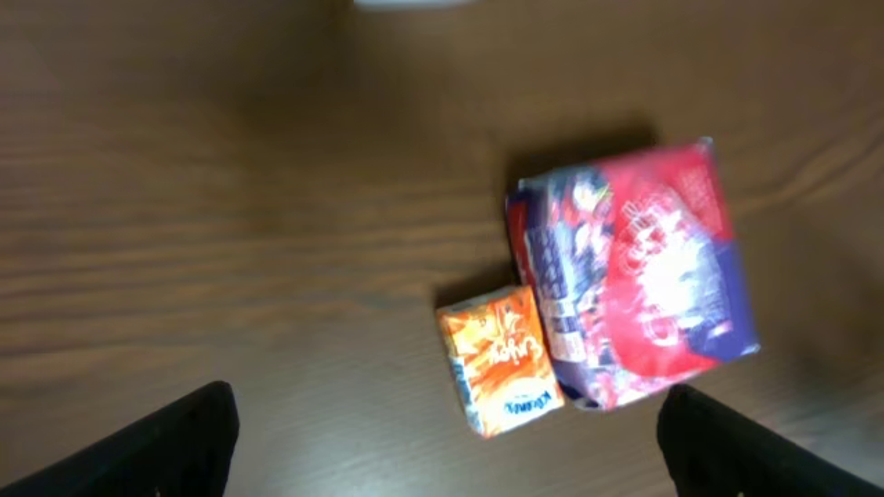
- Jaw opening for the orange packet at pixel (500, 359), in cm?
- 5.3 centimeters
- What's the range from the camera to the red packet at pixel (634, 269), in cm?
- 23.5 centimeters
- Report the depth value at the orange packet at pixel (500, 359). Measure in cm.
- 24.4 centimeters
